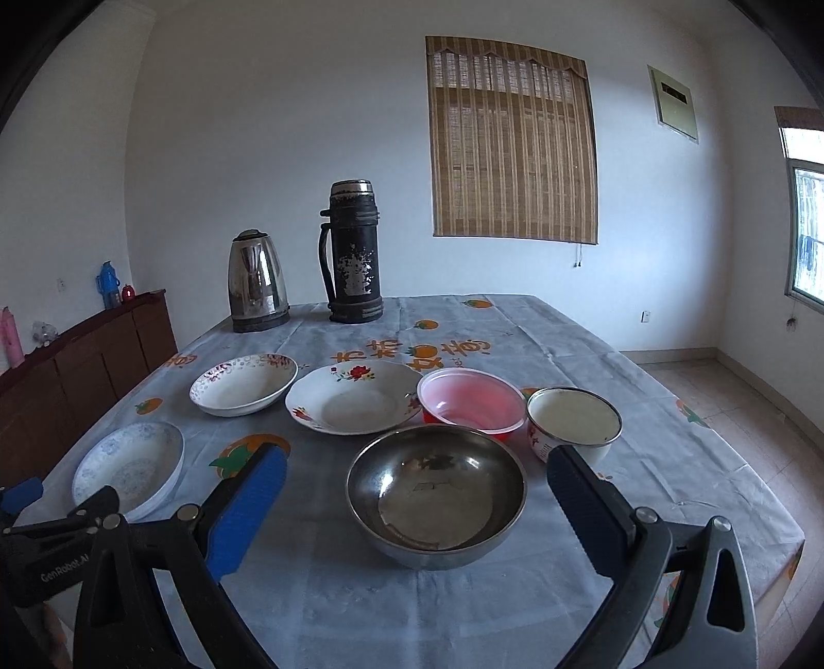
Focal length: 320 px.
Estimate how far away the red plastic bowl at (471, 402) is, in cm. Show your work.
True size ≈ 11.8 cm
Edges: (417, 386), (526, 412)
Size in the image = √((526 − 417)² + (412 − 386)²) = 112 px
Distance from the camera = focal length × true size ÷ size in the image = 320 × 11.8 ÷ 112 = 33.7 cm
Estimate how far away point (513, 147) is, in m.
1.677
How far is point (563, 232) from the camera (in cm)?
188.9
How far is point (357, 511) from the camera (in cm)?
18.8
